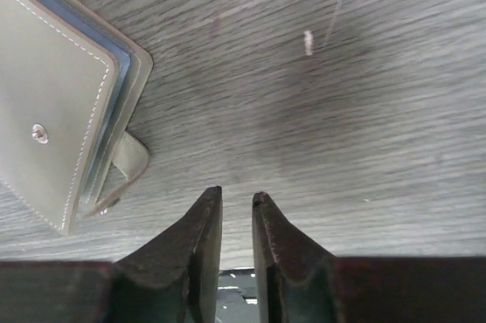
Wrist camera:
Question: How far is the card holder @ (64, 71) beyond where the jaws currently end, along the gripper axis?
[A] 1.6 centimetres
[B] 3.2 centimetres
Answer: [B] 3.2 centimetres

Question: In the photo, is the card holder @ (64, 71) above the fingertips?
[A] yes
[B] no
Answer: [A] yes

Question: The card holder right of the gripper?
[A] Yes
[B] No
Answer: [B] No

